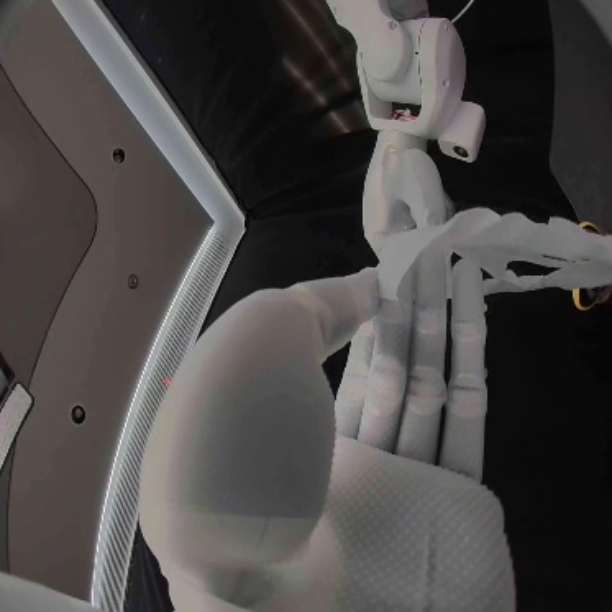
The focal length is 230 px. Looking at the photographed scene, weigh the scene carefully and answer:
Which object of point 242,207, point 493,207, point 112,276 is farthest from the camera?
point 242,207

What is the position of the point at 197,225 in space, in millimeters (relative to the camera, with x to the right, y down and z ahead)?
(-620, -380, 1187)

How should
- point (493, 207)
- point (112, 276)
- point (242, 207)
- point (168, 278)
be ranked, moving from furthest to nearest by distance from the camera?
point (242, 207)
point (168, 278)
point (112, 276)
point (493, 207)

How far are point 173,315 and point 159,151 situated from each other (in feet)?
2.35

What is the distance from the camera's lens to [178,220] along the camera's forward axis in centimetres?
108.3

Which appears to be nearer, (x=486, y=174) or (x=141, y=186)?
(x=486, y=174)

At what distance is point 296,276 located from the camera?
3.220 ft

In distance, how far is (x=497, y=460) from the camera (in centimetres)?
36.5

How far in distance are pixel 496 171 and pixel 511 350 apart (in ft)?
1.92

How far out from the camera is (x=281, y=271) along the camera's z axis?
1056 millimetres

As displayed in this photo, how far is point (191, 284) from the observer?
3.858 ft

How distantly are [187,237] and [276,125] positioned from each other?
665 millimetres

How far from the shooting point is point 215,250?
4.268ft

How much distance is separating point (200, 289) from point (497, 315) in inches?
53.94

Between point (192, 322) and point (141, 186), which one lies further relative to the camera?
point (192, 322)

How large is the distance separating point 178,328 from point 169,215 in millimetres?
490

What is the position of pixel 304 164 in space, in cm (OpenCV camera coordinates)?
(-1.0, -58.3, 108.3)

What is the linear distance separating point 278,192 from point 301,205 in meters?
0.18

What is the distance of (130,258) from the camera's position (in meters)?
0.89

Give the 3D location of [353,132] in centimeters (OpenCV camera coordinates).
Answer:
(20.4, -61.9, 87.9)

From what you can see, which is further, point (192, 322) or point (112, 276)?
point (192, 322)

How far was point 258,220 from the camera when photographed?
1415 millimetres

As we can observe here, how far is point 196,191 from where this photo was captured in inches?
45.36
